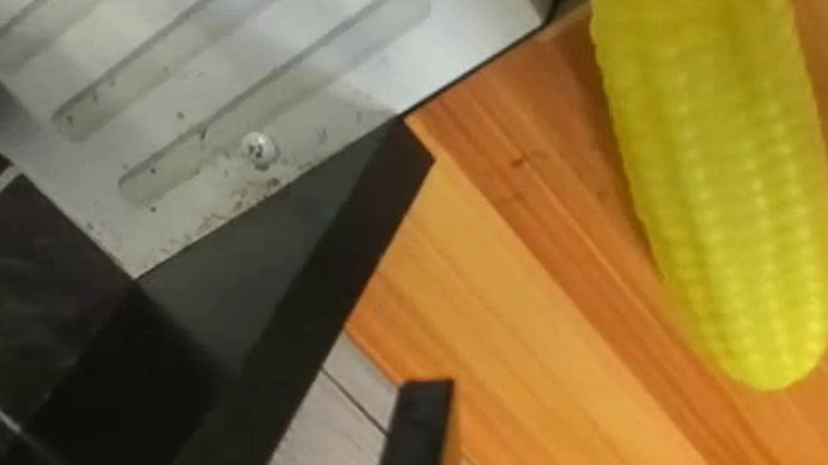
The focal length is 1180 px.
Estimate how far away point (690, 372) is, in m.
0.25
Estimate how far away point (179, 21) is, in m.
0.22
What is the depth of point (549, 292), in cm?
24.4
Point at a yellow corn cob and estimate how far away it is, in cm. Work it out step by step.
Pixel: (703, 68)
Edges: (627, 176), (819, 127)
Size in pixels = √((819 − 627)² + (176 − 127)²) = 198 px
Real size ≈ 3.2 cm
Depth = focal length × real size / size in pixels = 1180 × 3.2 / 198 = 19.1 cm
